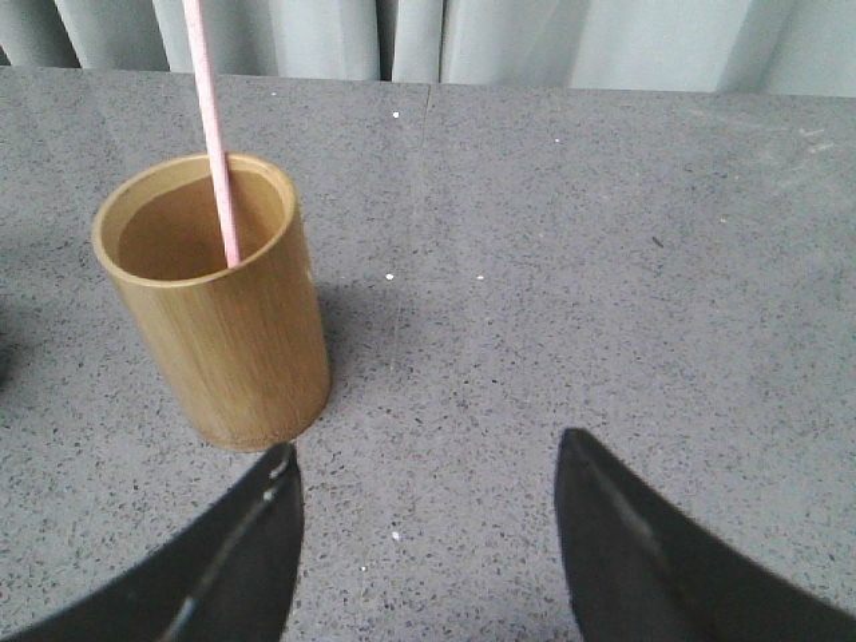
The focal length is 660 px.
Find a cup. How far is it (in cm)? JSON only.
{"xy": [233, 335], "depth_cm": 26.5}
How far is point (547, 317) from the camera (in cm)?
39.9
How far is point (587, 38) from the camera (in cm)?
57.9
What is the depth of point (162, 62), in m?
0.620
